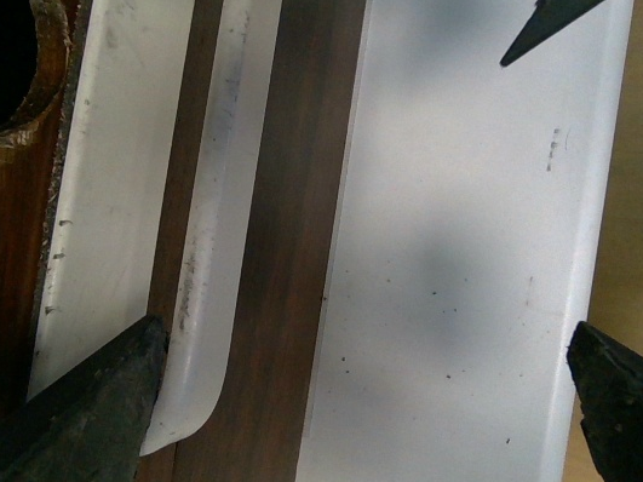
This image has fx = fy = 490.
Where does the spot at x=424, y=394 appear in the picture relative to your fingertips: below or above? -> below
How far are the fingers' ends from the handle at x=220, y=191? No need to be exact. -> 4 cm
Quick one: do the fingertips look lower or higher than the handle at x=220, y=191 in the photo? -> lower
